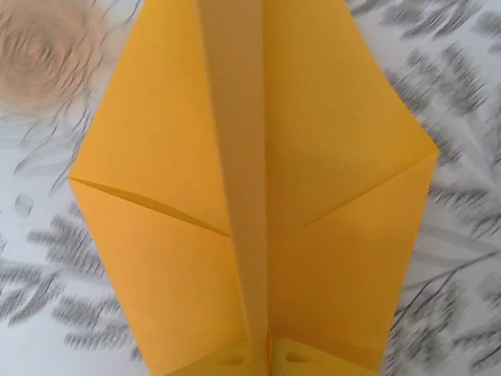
how far to the orange-yellow paper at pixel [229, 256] from the fingertips
A rough figure will do.
Approximately 27 mm
